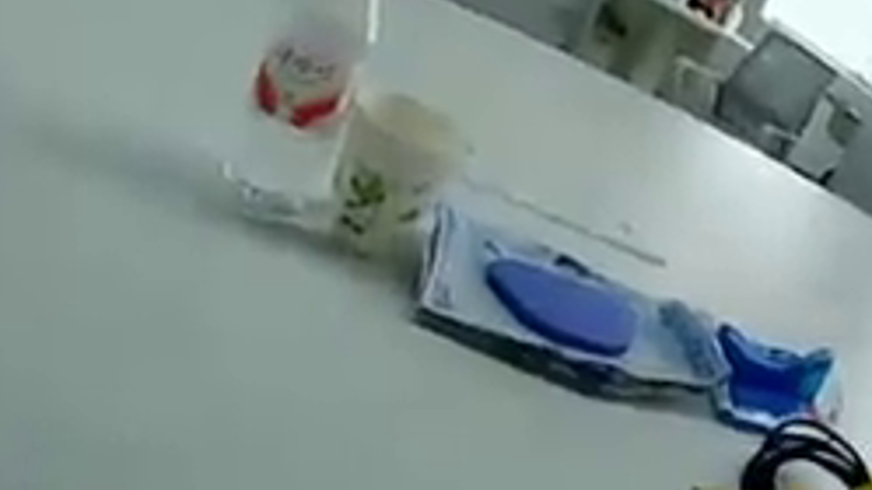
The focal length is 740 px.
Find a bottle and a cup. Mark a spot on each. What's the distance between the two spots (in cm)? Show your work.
Bottle: pixel (309, 75), depth ~ 37.6 cm
Cup: pixel (400, 155), depth ~ 39.3 cm
Offset in the image plane ~ 6.2 cm
Depth offset = 39.3 - 37.6 = 1.7 cm
Straight-line distance = sqrt(offset in the image plane**2 + depth offset**2) = sqrt(6.2**2 + 1.7**2) = 6.4 cm
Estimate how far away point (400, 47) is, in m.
0.81
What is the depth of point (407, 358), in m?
0.37
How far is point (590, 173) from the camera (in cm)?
70.6
